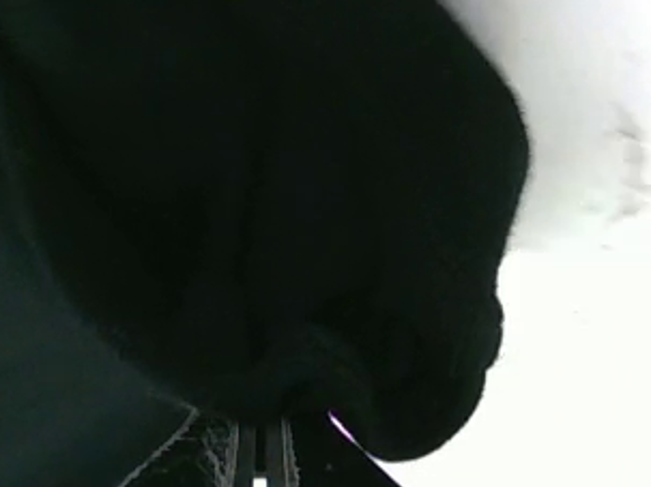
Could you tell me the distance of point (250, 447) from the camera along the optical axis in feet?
0.328

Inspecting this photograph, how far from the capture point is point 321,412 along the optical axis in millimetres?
112

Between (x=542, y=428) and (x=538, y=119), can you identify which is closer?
(x=538, y=119)

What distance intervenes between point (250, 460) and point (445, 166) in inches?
2.29

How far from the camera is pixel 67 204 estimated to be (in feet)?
0.465

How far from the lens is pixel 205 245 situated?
141mm

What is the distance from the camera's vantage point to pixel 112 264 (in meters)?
0.143

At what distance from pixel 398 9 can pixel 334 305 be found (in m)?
0.047

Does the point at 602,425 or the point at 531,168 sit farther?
the point at 602,425

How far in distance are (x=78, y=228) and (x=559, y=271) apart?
8.3cm

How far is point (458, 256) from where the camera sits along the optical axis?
0.135 metres

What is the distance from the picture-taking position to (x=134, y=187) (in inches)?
5.55

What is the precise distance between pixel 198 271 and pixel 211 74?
0.033 m

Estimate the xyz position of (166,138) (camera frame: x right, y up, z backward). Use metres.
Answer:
(-0.026, 0.017, -0.138)

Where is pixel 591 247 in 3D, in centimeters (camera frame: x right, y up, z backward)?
(4.4, -0.1, -14.1)

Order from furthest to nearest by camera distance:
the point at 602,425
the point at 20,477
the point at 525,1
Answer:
the point at 20,477 > the point at 602,425 > the point at 525,1

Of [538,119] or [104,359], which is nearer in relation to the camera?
[538,119]

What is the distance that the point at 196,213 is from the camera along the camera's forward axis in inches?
5.54

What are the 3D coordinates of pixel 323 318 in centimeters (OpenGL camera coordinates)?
(0.0, -1.2, -13.8)

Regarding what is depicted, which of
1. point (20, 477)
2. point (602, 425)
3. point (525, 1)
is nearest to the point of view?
point (525, 1)

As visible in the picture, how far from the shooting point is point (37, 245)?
143mm

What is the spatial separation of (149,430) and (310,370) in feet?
0.198

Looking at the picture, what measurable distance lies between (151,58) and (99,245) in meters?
0.033
